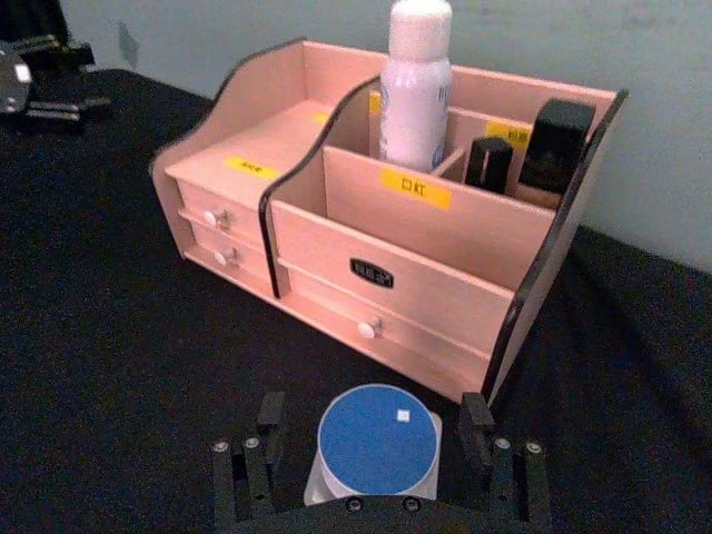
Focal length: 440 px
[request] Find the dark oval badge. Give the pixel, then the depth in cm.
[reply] [371, 272], 25.9 centimeters
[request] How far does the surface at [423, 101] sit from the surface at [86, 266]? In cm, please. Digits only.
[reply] 31.6
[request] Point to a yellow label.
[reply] [414, 187]
